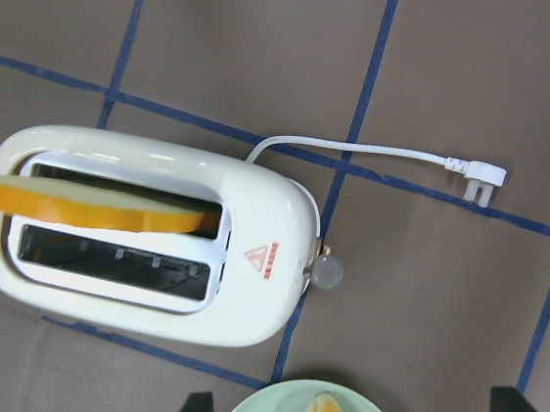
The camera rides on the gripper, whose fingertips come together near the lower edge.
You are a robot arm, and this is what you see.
fingertips—the red warning-triangle sticker at (260, 257) distance (cm)? Roughly is fine. Tell me briefly. About 15 cm from the red warning-triangle sticker at (260, 257).
